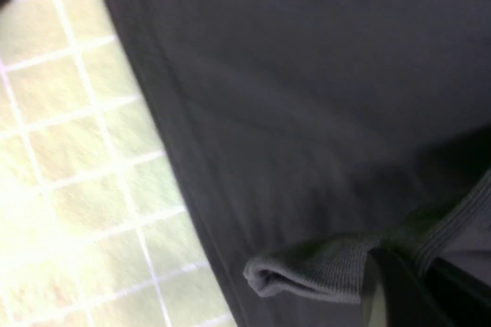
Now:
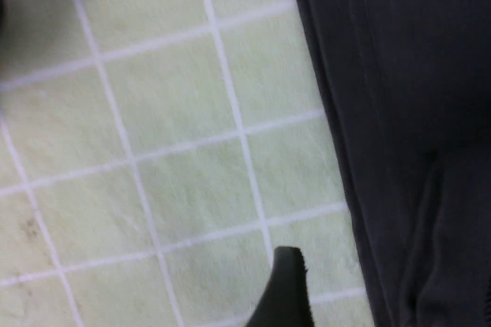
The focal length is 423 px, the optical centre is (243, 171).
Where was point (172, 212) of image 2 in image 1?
[51, 164]
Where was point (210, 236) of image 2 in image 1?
[78, 179]
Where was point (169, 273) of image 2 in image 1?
[51, 207]
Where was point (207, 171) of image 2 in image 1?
[74, 135]
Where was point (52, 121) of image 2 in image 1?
out of view
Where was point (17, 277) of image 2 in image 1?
out of view
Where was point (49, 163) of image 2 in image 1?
out of view
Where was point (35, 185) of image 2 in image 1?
out of view
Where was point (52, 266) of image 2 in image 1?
out of view
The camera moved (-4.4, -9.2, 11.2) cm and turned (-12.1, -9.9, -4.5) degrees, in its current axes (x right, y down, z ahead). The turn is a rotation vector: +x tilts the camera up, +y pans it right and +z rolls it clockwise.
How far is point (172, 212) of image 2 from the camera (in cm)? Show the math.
In image 1: (51, 164)
Lens distortion: small
Without the rotation = (51, 164) rotated by (12.1, 9.9, 4.5) degrees = (134, 64)
Parallax in y = 64 − 212 = -148 px
Pixels from centre = 64 − 171 = -107 px
Depth = (focal length × move down − pixels from centre × move ahead) / parallax = (423 × (-9.2) − (-107) × 11.2) / (-148) = (-3891.6 − (-1198.4)) / (-148) = -2693.2 / (-148) = 18.2 cm
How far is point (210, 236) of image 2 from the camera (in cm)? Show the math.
In image 1: (78, 179)
Lens distortion: small
Without the rotation = (78, 179) rotated by (12.1, 9.9, 4.5) degrees = (159, 80)
Parallax in y = 80 − 236 = -156 px
Pixels from centre = 80 − 171 = -91 px
Depth = (focal length × move down − pixels from centre × move ahead) / parallax = (423 × (-9.2) − (-91) × 11.2) / (-156) = (-3891.6 − (-1019.2)) / (-156) = -2872.4 / (-156) = 18.4 cm
